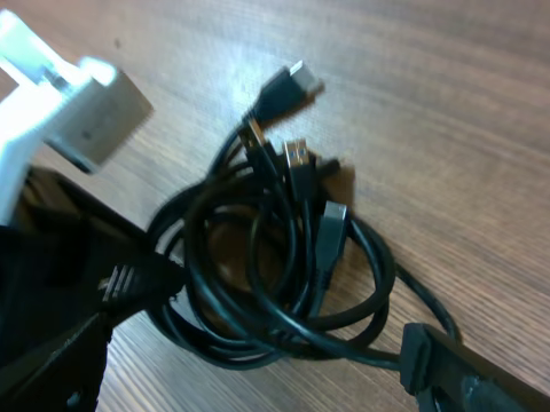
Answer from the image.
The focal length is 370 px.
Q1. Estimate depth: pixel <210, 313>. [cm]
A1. 23 cm

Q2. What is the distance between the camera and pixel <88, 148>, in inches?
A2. 6 in

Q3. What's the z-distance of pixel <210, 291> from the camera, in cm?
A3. 19 cm

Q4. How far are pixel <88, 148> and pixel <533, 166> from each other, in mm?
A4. 206 mm

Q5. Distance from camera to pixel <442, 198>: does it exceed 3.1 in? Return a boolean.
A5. true

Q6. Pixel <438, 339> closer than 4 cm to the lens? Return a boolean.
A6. false

